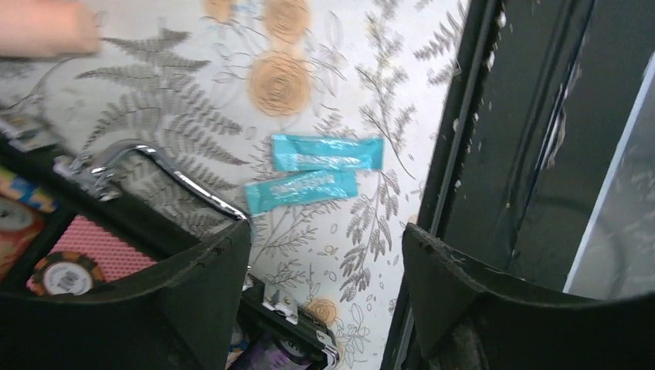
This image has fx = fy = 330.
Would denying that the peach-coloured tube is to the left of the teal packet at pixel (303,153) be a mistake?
yes
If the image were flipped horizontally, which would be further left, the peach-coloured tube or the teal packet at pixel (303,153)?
the teal packet
